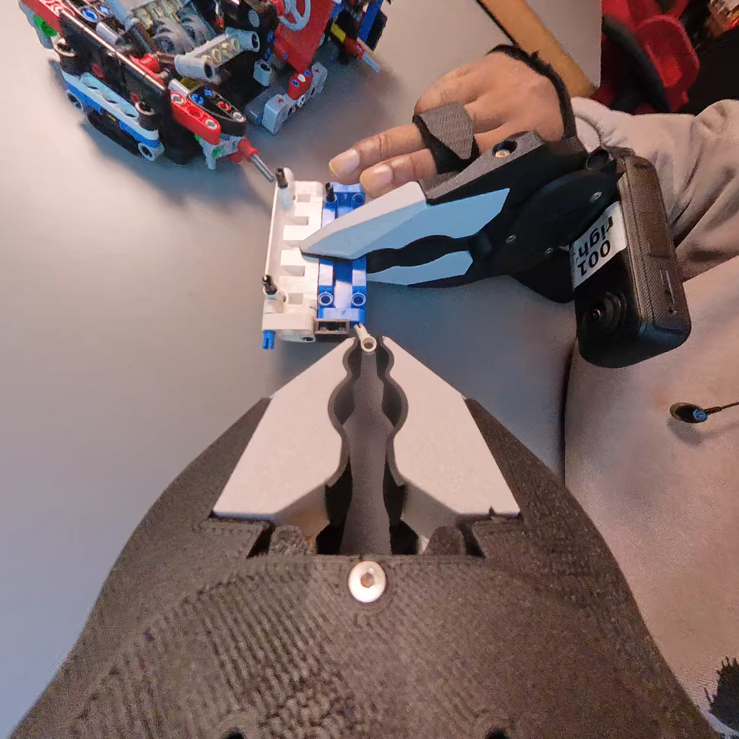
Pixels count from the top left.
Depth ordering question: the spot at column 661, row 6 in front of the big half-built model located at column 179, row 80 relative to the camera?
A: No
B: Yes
A: No
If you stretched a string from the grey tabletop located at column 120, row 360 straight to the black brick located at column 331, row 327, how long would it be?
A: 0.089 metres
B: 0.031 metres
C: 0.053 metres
A: 0.089 metres
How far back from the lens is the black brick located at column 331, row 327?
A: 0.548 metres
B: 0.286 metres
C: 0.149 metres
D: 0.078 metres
C: 0.149 metres
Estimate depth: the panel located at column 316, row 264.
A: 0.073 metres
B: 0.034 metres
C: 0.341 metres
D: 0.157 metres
D: 0.157 metres
